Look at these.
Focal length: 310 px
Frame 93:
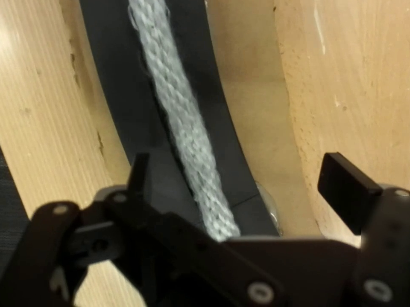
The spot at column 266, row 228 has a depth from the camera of 8 in.
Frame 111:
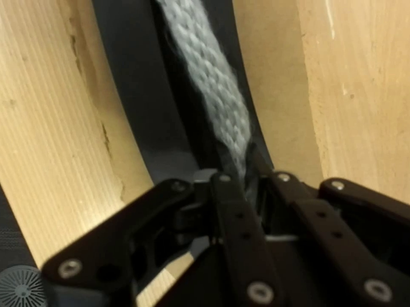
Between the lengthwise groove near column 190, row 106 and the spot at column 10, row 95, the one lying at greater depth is the spot at column 10, row 95.
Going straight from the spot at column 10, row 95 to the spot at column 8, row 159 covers 2 in.
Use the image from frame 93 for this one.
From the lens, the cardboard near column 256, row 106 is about 8 in away.
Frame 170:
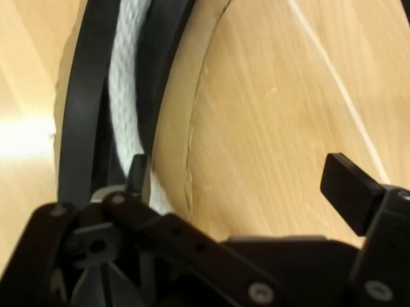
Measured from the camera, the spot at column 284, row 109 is 12 in away.
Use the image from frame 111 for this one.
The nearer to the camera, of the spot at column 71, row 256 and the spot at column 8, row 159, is the spot at column 71, row 256.
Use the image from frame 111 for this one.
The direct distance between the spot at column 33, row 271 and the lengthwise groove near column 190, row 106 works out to 57 in.
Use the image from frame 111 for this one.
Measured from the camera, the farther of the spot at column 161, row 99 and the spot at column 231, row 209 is the spot at column 161, row 99.
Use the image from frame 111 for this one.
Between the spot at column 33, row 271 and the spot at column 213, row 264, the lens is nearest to the spot at column 213, row 264.
